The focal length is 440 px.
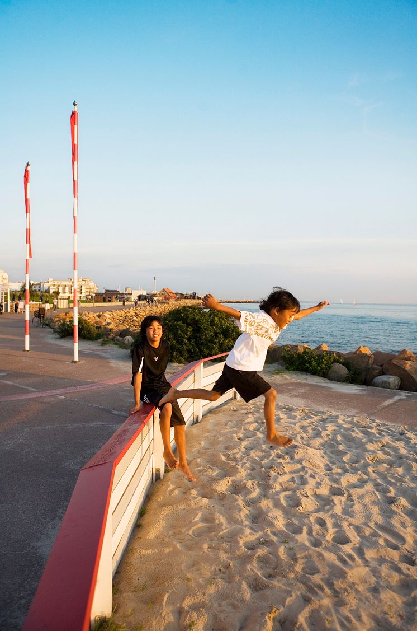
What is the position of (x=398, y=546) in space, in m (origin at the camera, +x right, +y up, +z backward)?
(1.47, -1.79, -3.42)

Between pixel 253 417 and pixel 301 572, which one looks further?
pixel 253 417

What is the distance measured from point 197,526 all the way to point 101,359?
982 cm

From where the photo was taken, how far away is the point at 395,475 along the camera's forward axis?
472 cm

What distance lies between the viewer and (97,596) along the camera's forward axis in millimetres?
2215

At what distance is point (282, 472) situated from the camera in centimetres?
467

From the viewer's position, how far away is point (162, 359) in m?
4.85

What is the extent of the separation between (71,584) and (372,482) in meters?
3.56

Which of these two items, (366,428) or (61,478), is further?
(366,428)

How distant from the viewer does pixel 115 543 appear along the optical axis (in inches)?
112

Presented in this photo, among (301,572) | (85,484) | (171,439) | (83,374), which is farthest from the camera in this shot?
(83,374)

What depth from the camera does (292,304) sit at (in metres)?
4.40

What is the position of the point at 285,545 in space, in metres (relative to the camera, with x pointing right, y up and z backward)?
(0.58, -1.74, -3.34)

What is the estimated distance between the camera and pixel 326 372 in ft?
37.6

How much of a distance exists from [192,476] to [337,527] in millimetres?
1438

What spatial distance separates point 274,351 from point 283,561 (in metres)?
10.3

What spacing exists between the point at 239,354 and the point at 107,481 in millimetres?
2209

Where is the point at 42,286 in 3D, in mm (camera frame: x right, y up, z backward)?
(-29650, 5200, -78938)

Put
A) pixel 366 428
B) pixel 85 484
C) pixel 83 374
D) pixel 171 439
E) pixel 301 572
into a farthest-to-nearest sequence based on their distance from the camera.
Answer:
pixel 83 374
pixel 366 428
pixel 171 439
pixel 301 572
pixel 85 484

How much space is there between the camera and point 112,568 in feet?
9.19

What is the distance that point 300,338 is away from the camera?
1346 inches

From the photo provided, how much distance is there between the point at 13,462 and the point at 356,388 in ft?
25.0

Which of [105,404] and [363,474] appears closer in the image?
[363,474]
